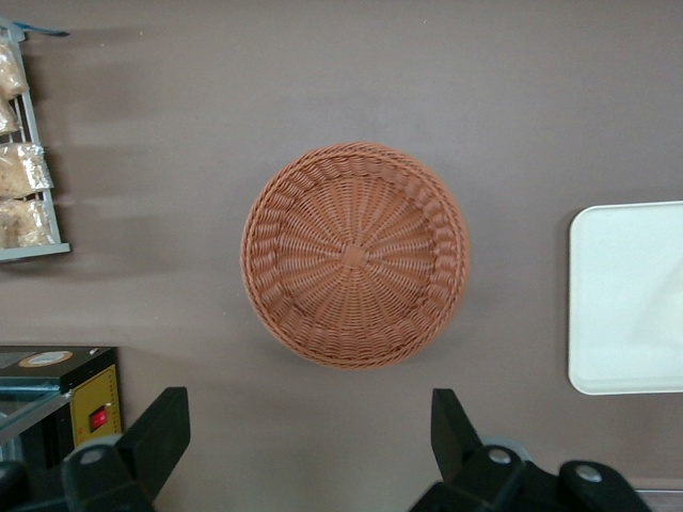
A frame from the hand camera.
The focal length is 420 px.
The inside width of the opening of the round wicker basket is 0.28 m.
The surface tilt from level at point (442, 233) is 57°.
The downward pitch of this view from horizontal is 82°.
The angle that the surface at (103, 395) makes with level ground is 90°.
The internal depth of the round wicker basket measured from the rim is 0.05 m.
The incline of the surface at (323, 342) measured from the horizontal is 46°.
